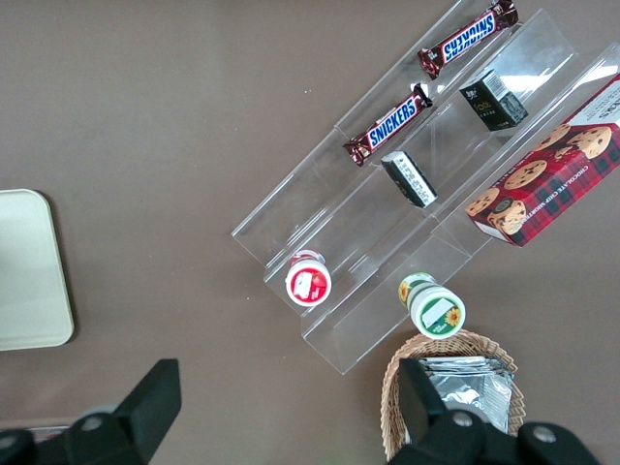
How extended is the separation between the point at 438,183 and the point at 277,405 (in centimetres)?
44.4

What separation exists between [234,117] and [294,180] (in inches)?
4.99

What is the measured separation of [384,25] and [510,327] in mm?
510

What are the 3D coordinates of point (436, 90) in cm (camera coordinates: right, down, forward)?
(17.2, -19.9, 55.0)

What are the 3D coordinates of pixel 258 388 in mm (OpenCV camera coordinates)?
(-95, 264, 637)

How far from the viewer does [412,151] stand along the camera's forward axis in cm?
57.8

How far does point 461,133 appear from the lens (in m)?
0.576

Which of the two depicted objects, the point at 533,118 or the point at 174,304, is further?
the point at 174,304

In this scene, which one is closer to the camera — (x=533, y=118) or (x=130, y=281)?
(x=533, y=118)

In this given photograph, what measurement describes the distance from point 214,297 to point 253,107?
0.301 m

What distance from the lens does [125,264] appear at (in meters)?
0.599

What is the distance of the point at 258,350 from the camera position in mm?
627

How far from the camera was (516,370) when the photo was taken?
23.01 inches

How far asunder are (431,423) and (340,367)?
1.502ft

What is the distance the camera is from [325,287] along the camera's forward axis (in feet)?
1.382

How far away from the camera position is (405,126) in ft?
1.764

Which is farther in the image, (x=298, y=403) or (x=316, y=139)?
(x=298, y=403)

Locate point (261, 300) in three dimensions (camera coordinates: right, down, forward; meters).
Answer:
(-0.088, 0.114, 0.616)

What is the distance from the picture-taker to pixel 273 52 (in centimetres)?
55.5

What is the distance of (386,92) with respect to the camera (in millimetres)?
568

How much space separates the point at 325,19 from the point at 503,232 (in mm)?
392
